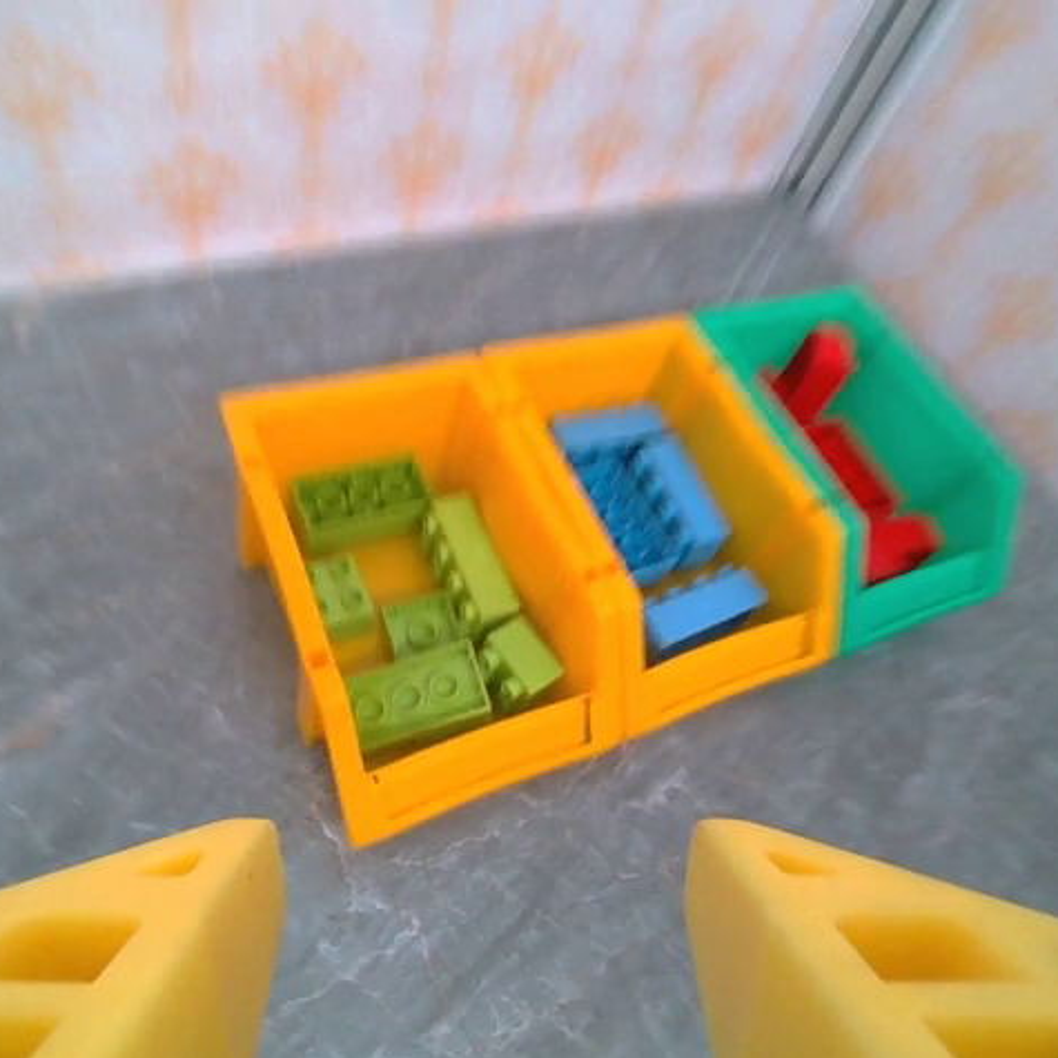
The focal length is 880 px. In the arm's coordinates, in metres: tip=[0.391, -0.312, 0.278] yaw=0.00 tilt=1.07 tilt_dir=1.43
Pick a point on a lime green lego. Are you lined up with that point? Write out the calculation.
Lime green lego: pixel (357, 502)
Spot straight below the gripper: (308, 1053)
Error right in the image ~ -0.003 m
Error up in the image ~ 0.228 m
Image right, in the arm's axes = (cos(yaw), sin(yaw)) = (cos(0.00), sin(0.00)) = (1.000, 0.000)
Image up, in the arm's axes = (-sin(yaw), cos(yaw)) = (0.000, 1.000)
Move = error right * image right + error up * image up = -0.003 * (1.000, 0.000) + 0.228 * (0.000, 1.000) = (-0.003, 0.228) m
New position = tip + move = (0.391, -0.312) + (-0.003, 0.228) = (0.388, -0.084) m
Distance to move = sqrt((-0.003)**2 + 0.228**2) = 0.228 m
Lined up (within 0.02 m)? 0.228 >= 0.02, so no
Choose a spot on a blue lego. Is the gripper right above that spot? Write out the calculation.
Blue lego: pixel (669, 477)
Spot straight below the gripper: (308, 1053)
Error right in the image ~ 0.152 m
Error up in the image ~ 0.256 m
Image right, in the arm's axes = (cos(yaw), sin(yaw)) = (cos(0.00), sin(0.00)) = (1.000, 0.000)
Image up, in the arm's axes = (-sin(yaw), cos(yaw)) = (0.000, 1.000)
Move = error right * image right + error up * image up = 0.152 * (1.000, 0.000) + 0.256 * (0.000, 1.000) = (0.152, 0.256) m
New position = tip + move = (0.391, -0.312) + (0.152, 0.256) = (0.543, -0.056) m
Distance to move = sqrt(0.152**2 + 0.256**2) = 0.298 m
Lined up (within 0.02 m)? 0.298 >= 0.02, so no
